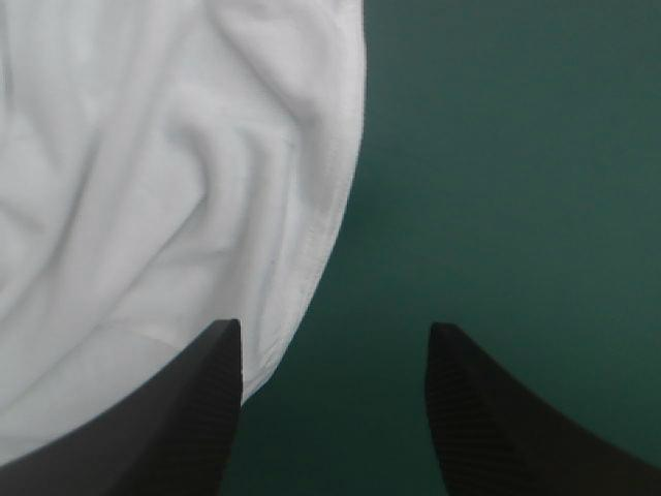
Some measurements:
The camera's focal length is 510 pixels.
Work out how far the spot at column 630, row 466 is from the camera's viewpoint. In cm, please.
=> 6.7 cm
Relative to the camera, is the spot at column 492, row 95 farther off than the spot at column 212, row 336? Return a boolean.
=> True
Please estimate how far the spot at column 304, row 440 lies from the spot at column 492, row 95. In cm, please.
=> 16.6 cm
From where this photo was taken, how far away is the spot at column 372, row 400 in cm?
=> 22.3 cm
